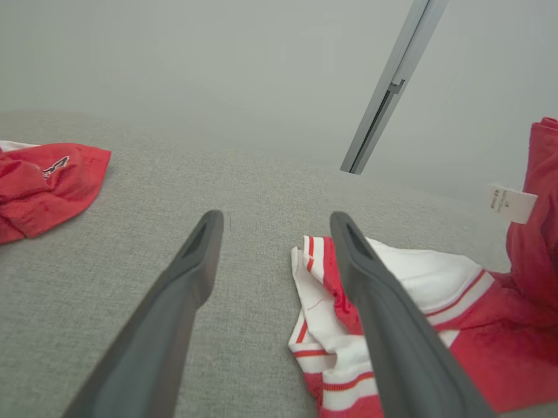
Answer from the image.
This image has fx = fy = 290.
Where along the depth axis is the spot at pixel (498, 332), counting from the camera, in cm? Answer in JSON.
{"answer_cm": 21.9}
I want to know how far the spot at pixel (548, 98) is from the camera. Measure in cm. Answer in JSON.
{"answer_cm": 65.9}
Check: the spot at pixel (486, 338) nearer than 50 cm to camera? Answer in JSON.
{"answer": true}
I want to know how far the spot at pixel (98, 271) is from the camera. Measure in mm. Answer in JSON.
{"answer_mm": 192}
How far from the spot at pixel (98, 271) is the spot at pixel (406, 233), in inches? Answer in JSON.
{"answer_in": 11.8}
